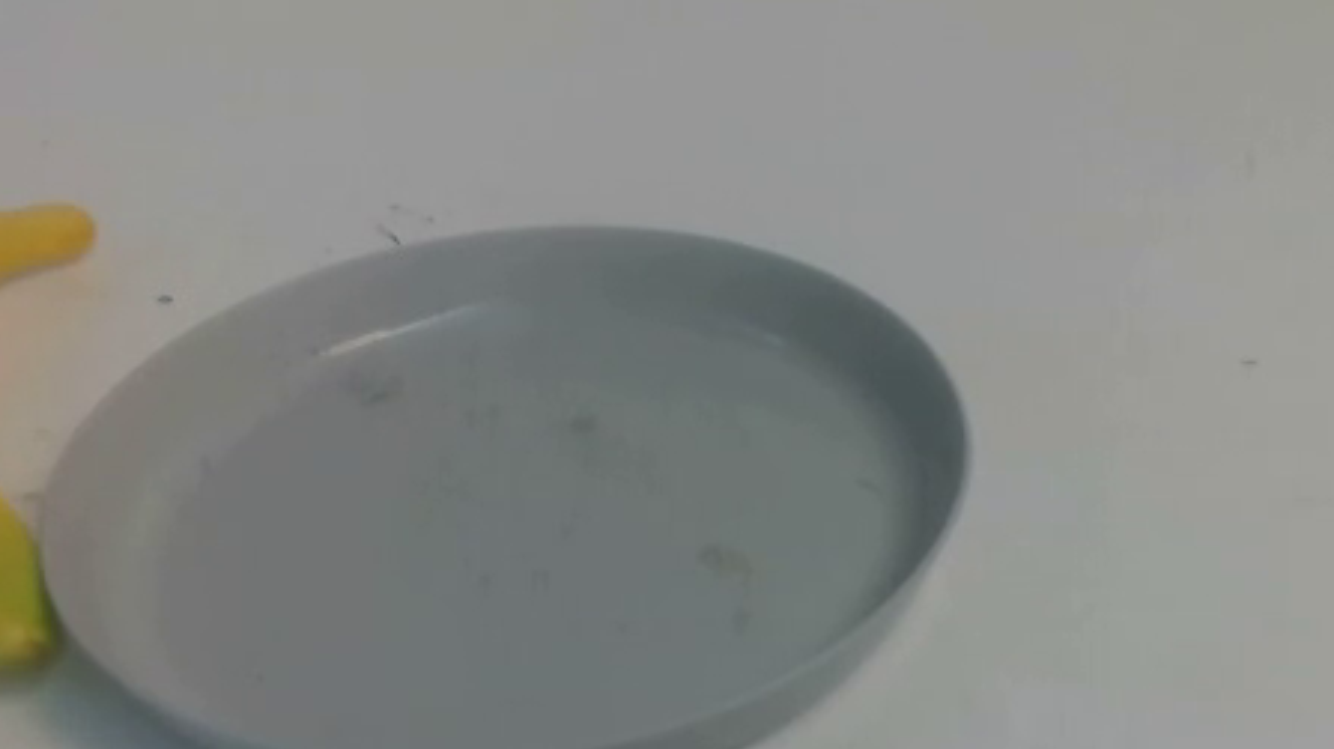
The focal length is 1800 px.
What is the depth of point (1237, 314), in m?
0.46
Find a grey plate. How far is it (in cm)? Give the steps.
Position in the image: (514, 517)
Opposite edges: (46, 569), (965, 467)
Size in pixels = √((965 - 46)² + (569 - 467)²) = 925 px
True size ≈ 19.2 cm
Distance from the camera = focal length · true size / size in pixels = 1800 · 19.2 / 925 = 37.4 cm
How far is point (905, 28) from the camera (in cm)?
59.9
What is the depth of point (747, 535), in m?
0.39
